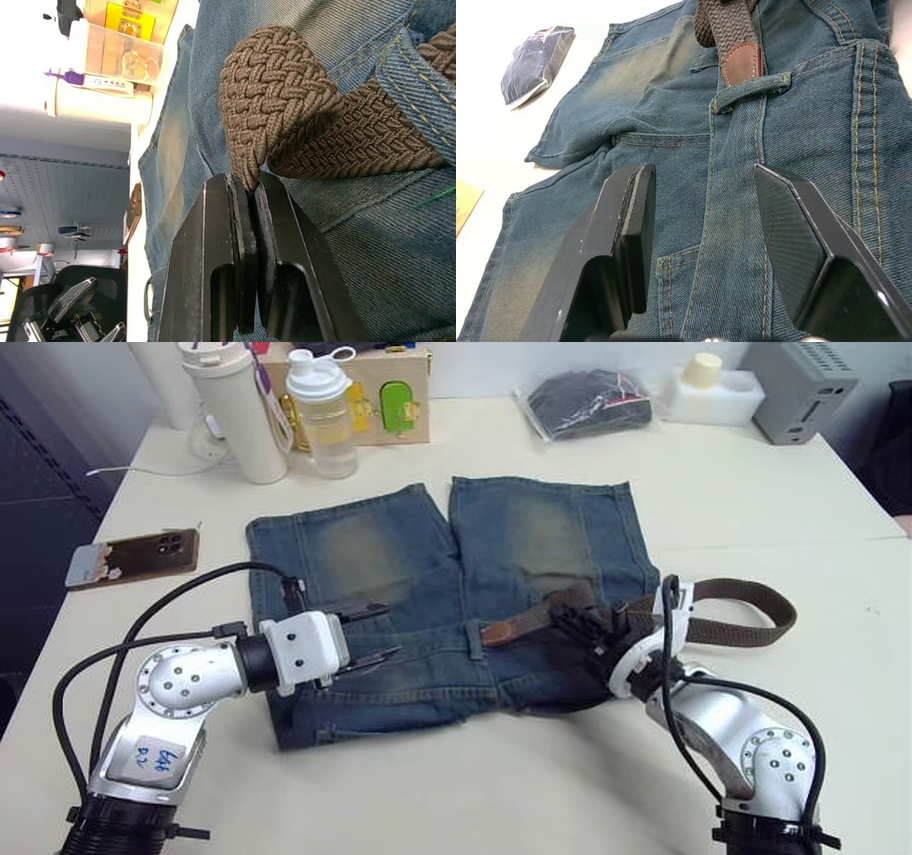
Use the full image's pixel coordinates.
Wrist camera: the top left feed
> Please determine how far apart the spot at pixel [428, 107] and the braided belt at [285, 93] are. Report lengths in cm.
Approximately 3.7 centimetres.
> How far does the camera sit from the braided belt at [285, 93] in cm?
Approximately 7.6 centimetres.
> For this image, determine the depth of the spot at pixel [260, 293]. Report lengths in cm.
Approximately 6.5 centimetres.
